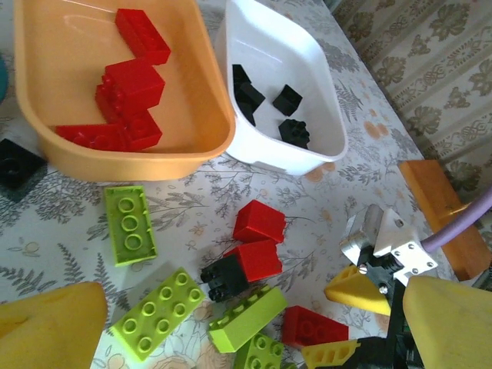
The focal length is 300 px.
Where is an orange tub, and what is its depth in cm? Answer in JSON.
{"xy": [67, 38], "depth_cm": 29.8}
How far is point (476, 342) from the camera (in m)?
0.07
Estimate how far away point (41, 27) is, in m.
0.29
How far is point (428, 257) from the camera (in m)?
0.16
